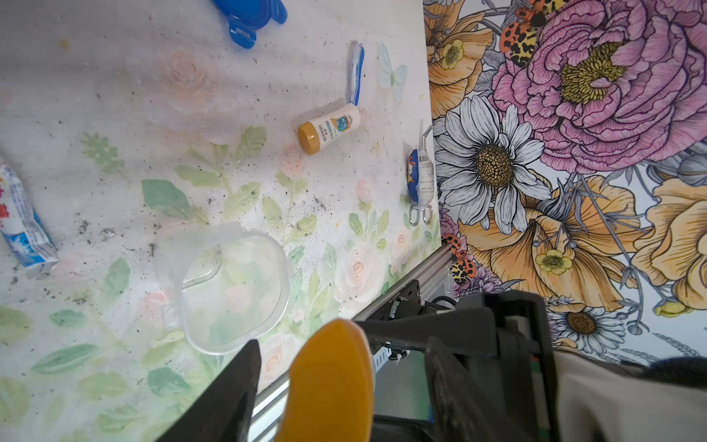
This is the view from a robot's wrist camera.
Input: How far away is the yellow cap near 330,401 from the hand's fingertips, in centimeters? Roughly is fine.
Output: Roughly 3 centimeters
